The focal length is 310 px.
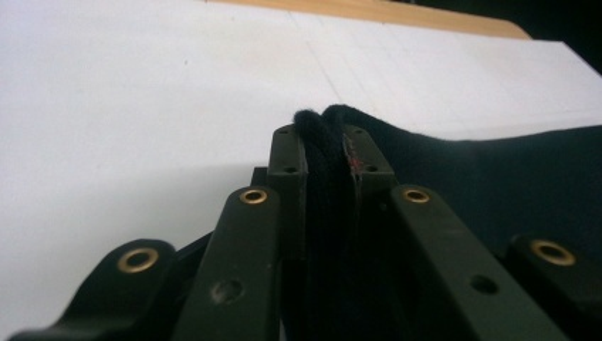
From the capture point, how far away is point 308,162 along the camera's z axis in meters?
0.097

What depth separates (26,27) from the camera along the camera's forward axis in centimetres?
18.2

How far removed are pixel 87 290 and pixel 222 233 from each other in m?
0.025

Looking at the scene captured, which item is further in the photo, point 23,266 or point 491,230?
point 491,230

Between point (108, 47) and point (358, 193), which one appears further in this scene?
point (108, 47)

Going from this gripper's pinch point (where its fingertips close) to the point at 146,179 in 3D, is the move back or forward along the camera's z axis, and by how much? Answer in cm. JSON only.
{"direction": "forward", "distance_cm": 4.5}

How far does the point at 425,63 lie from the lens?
1.083 feet

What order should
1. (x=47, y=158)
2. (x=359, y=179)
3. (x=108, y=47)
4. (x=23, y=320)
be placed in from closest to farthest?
1. (x=359, y=179)
2. (x=23, y=320)
3. (x=47, y=158)
4. (x=108, y=47)

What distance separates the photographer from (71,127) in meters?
0.155

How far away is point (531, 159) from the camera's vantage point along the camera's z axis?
10.05 inches

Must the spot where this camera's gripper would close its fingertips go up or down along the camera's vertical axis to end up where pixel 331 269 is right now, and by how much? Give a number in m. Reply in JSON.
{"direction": "down", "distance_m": 0.034}

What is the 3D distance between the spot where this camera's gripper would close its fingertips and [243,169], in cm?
7.7

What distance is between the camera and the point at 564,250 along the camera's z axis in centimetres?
6.2

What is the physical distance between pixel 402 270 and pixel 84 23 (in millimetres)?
240

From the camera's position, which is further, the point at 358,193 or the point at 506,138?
the point at 506,138

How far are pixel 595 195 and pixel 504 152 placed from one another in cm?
8.8

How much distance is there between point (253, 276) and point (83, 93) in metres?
0.172

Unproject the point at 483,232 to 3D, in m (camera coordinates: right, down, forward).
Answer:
(0.123, 0.041, 0.206)

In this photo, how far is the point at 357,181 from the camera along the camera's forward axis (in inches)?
3.27

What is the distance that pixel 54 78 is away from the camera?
168 millimetres

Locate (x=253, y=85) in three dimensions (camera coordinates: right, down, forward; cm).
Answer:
(-3.4, -6.0, 21.8)

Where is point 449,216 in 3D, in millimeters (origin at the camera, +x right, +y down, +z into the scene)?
(33, 10, 69)

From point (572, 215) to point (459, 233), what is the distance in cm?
25.2

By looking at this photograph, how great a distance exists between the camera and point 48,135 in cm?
14.9

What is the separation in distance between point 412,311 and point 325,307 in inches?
1.23

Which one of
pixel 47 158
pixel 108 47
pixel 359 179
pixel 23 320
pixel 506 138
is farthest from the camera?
pixel 506 138

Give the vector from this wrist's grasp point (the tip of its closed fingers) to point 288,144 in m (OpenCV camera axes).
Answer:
(-0.009, -0.004, -0.009)
